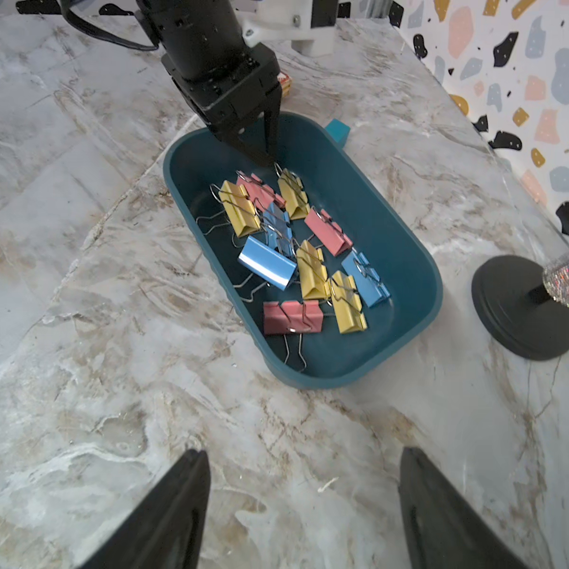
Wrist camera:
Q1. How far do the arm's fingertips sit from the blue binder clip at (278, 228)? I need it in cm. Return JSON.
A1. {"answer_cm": 24.9}

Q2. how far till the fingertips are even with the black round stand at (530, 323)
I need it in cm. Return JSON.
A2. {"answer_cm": 20.9}

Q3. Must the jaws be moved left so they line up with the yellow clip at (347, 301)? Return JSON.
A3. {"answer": false}

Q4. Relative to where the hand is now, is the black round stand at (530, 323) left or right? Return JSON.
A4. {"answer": "right"}

